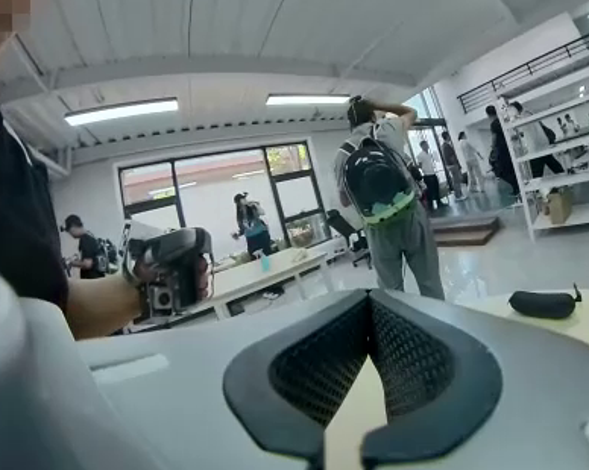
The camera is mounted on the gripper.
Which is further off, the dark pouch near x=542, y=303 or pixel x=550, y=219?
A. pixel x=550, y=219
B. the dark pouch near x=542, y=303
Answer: A.
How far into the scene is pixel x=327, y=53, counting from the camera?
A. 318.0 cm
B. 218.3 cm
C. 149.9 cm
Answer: B.
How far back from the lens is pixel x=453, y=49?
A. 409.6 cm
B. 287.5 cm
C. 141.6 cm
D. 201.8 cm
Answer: D.
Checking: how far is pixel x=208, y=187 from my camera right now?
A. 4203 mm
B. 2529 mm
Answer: A.
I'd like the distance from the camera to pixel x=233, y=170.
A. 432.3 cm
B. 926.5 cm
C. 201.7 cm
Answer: A.
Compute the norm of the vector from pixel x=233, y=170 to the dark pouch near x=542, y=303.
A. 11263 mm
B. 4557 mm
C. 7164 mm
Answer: B.
